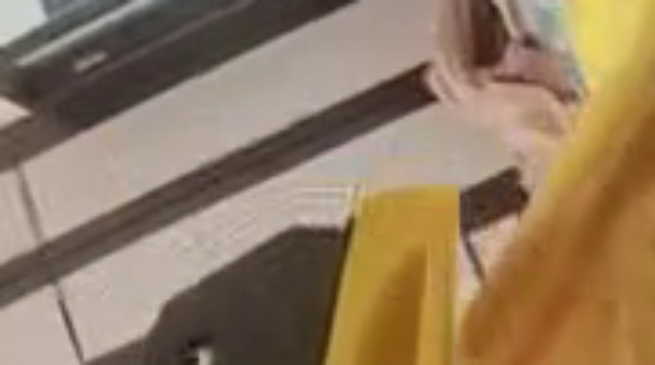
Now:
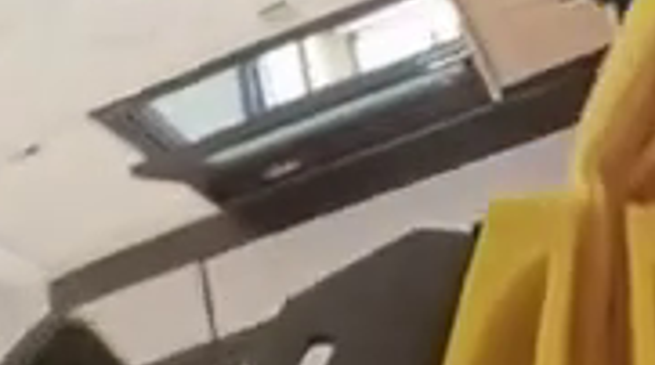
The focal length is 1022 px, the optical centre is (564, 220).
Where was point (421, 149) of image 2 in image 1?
[230, 28]
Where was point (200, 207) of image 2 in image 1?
[9, 112]
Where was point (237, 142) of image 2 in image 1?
[40, 43]
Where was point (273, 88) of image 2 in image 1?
out of view
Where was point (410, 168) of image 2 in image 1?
[219, 48]
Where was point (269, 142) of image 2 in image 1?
[74, 39]
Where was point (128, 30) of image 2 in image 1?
out of view
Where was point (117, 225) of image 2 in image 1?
out of view
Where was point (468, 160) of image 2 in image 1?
[277, 36]
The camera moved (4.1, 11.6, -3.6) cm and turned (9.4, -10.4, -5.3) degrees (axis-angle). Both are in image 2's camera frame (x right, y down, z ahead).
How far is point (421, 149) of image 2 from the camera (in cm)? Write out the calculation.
Same point in image 1: (230, 28)
Lens distortion: too large to triangulate
Estimated depth ≈ 461.5 cm
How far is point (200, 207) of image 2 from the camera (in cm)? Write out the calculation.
Same point in image 1: (9, 112)
Lens distortion: too large to triangulate
Estimated depth ≈ 466.3 cm
